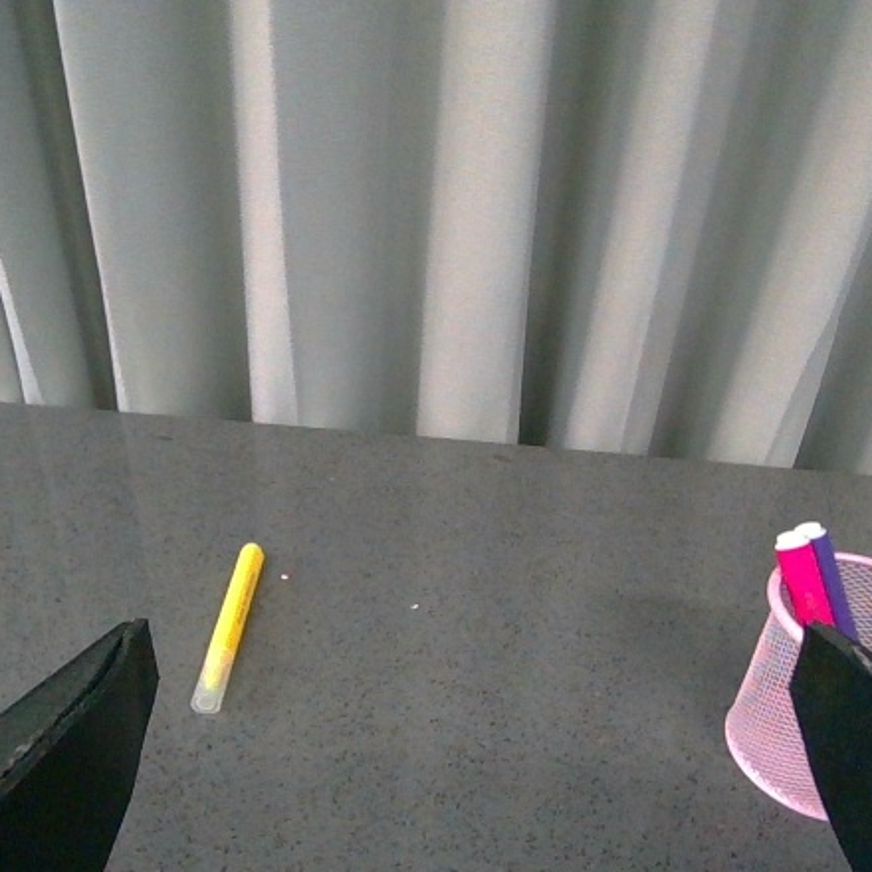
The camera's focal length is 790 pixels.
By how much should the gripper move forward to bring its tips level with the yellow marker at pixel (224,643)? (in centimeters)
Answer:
The fingertips would come level with the yellow marker at pixel (224,643) after a forward move of 26.2 centimeters.
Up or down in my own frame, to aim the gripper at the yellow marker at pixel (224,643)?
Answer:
To aim directly at the yellow marker at pixel (224,643), the end effector must shift, in its own frame, down.
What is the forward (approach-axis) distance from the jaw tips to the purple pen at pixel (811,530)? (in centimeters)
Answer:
The remaining forward travel before the fingers are even with the purple pen at pixel (811,530) is 20.0 centimeters.
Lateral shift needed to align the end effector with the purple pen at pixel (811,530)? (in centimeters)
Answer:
With respect to the gripper tips, the lateral displacement of the purple pen at pixel (811,530) is 16.7 centimeters right.
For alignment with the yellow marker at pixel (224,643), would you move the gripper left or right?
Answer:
Relative to my fingers, the yellow marker at pixel (224,643) is on my left.
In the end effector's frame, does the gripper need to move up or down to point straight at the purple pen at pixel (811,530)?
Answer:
To aim directly at the purple pen at pixel (811,530), the end effector must shift, in its own frame, down.
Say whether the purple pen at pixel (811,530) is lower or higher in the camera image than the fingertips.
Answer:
In the camera image, the purple pen at pixel (811,530) appears higher than the fingertips.
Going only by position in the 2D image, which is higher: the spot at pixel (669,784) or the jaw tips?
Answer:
The jaw tips are higher in the 2D image.
